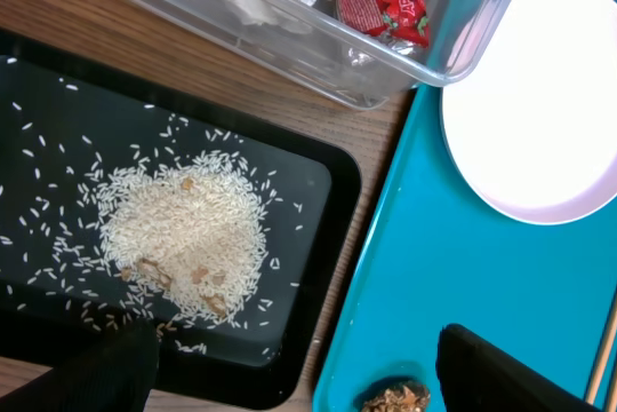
Query: Is the black tray @ <225, 377> at a distance of less than 8.8 cm from the tips of the gripper fingers? Return a boolean.
Result: false
